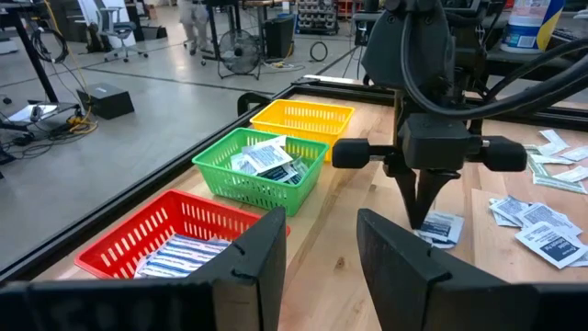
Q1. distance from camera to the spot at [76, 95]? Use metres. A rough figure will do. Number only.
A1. 3.2

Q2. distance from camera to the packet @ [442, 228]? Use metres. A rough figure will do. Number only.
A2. 0.3

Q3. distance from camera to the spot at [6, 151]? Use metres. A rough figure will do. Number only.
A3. 2.3

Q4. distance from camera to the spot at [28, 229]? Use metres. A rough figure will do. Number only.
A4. 1.6

